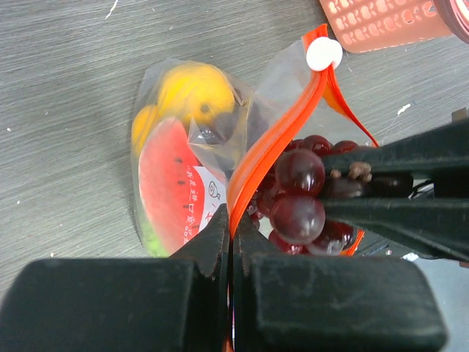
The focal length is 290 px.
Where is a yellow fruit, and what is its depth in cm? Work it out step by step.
Pixel: (194, 91)
Opposite edges: (158, 95), (231, 91)
Size in pixels = sqrt((231 - 158)^2 + (95 - 91)^2) = 73 px
True size: about 6.4 cm
Distance from the camera = focal length * true size / size in pixels = 290 * 6.4 / 73 = 25.4 cm
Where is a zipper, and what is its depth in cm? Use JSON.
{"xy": [278, 135], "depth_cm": 12.0}
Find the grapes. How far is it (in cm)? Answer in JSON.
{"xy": [300, 199], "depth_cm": 11.6}
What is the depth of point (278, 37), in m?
0.371
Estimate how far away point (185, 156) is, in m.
0.222
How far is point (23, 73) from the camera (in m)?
0.275
